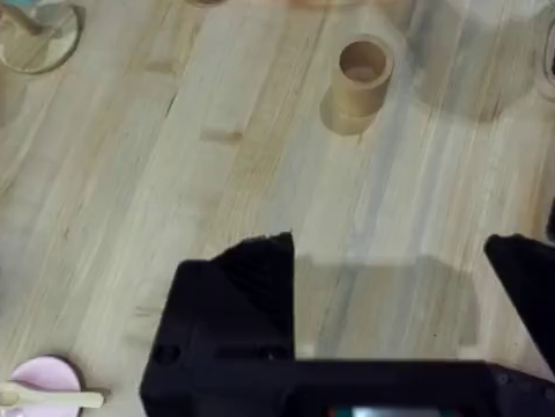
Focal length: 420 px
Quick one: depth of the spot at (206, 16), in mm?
493
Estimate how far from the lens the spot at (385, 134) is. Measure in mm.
435
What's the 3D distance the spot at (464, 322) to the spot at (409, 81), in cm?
25.1
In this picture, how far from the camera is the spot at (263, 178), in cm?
44.0
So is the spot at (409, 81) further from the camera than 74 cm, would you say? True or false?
False
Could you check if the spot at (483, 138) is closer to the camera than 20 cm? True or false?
False
